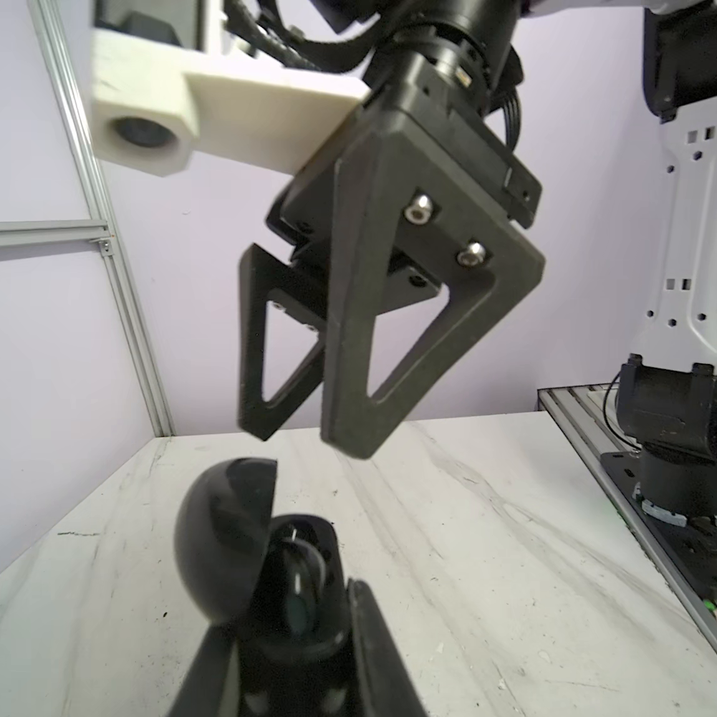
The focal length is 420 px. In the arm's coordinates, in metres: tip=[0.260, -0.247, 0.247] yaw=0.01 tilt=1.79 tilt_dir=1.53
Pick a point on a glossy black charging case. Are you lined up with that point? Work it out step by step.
Glossy black charging case: pixel (224, 538)
Where the gripper would land if it went straight down: (301, 606)
Gap right in the picture ≈ -0.011 m
Gap up in the picture ≈ -0.008 m (as if seen from straight overhead; perspective puts the point's pixel above the landing spot)
Picture right, in the arm's axes = (cos(yaw), sin(yaw)) = (cos(0.01), sin(0.01)) = (1.000, 0.010)
Picture up, in the arm's axes = (-sin(yaw), cos(yaw)) = (-0.010, 1.000)
Move = gap right * picture right + gap up * picture up = -0.011 * (1.000, 0.010) + (-0.008) * (-0.010, 1.000) = (-0.011, -0.008) m
Goal = tip + move = (0.260, -0.247) + (-0.011, -0.008) = (0.249, -0.255) m
Distance to move = sqrt((-0.011)^2 + (-0.008)^2) = 0.014 m
Lined up (within 0.02 m)? 0.014 < 0.02, so yes
